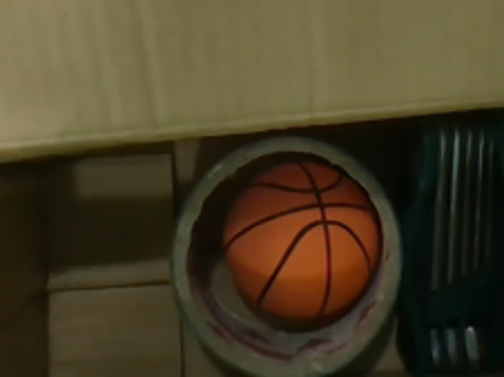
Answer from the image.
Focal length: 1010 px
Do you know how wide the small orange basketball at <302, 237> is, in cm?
Close to 5.9 centimeters.
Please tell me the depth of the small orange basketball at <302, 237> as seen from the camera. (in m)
That's 0.363 meters.
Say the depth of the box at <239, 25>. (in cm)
It's about 26.4 centimeters away.
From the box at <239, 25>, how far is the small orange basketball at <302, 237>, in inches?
~4.7 inches
